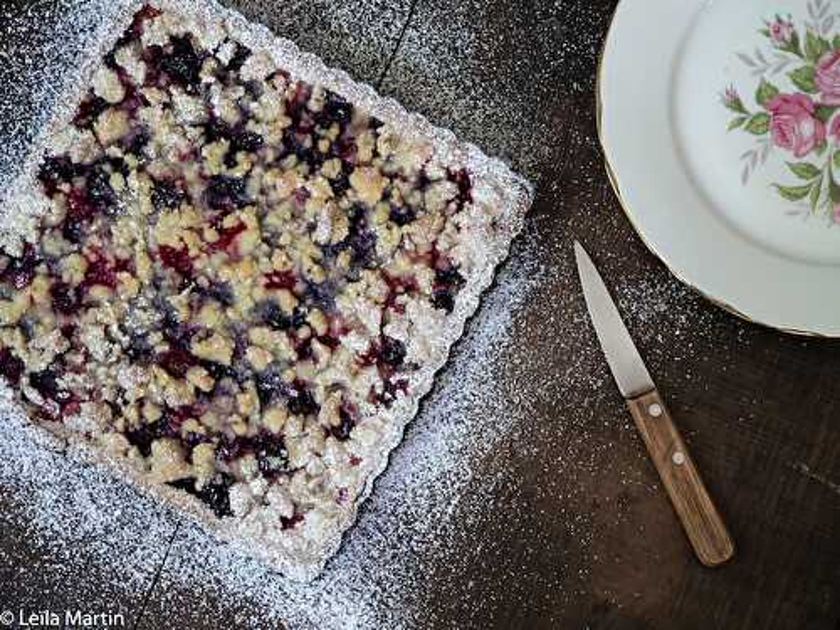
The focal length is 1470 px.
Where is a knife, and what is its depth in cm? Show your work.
Position in the image: (656, 420)
Opposite edges: (575, 242), (719, 561)
Size in the image = sqrt((719 - 575)^2 + (561 - 242)^2) = 350 px
Physical size ≈ 17.3 cm
Distance = focal length * physical size / size in the image = 1470 * 17.3 / 350 = 72.7 cm
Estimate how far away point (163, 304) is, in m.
0.737
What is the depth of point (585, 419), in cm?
74.3
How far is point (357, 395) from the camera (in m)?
0.728
